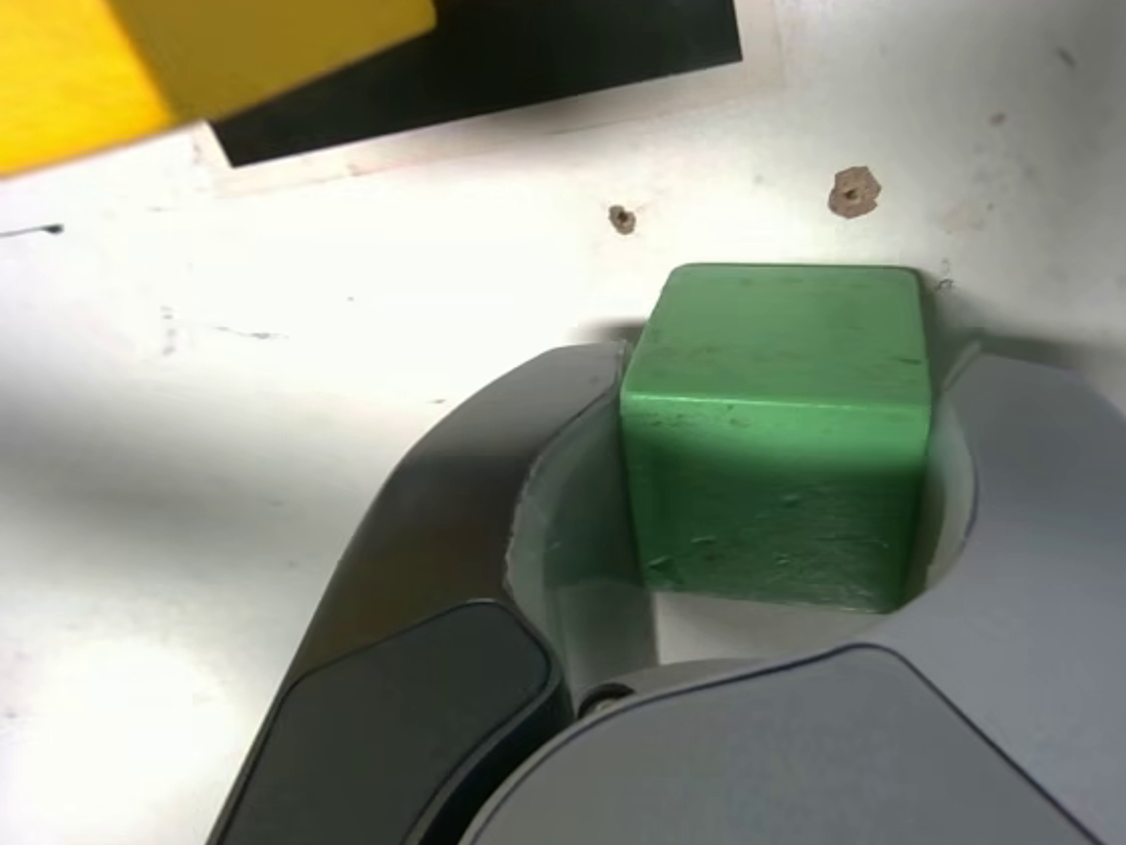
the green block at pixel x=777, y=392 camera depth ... 10.1 centimetres.
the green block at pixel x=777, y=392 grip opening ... 3.9 centimetres.
